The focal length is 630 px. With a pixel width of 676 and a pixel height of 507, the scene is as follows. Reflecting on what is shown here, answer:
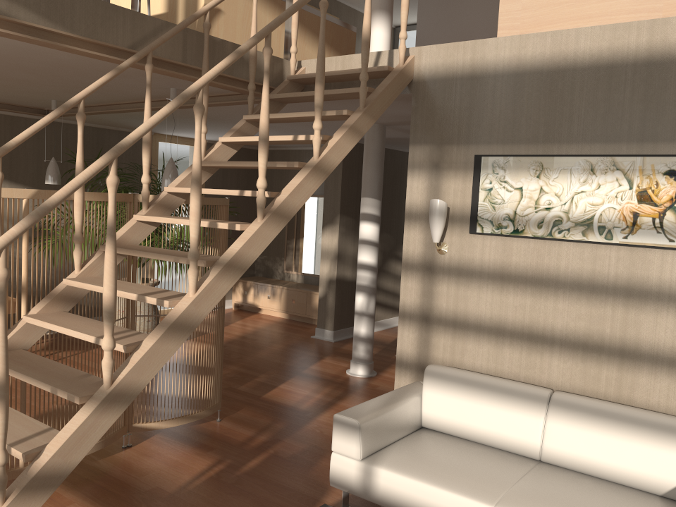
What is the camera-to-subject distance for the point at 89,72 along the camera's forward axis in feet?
14.6

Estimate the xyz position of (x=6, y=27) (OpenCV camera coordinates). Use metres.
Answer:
(-1.65, -1.13, 3.10)

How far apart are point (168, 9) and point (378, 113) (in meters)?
2.81

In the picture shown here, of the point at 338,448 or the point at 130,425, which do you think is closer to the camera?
the point at 338,448

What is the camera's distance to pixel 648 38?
3290 millimetres

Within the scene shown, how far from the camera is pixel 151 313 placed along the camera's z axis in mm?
6421

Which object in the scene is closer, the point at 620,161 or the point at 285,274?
the point at 620,161

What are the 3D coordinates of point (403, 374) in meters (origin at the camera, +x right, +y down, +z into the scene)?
(0.45, 0.82, 4.25)

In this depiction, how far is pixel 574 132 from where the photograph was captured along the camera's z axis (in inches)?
139

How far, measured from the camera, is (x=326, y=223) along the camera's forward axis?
24.4ft

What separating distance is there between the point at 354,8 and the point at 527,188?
27.5ft

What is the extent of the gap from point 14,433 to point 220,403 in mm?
2175

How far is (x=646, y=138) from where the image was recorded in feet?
10.9

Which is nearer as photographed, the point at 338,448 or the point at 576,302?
the point at 338,448

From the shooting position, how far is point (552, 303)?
143 inches

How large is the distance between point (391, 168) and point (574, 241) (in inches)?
188

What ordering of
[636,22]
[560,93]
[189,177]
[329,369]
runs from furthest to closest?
1. [329,369]
2. [189,177]
3. [560,93]
4. [636,22]

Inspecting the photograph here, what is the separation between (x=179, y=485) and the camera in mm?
3570

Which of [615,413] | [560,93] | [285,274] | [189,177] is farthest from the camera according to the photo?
[285,274]

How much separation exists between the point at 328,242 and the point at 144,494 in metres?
4.36

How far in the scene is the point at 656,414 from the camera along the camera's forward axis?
298cm

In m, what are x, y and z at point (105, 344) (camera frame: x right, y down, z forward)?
(-0.92, 0.36, 2.46)

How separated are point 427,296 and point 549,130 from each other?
1.28 metres
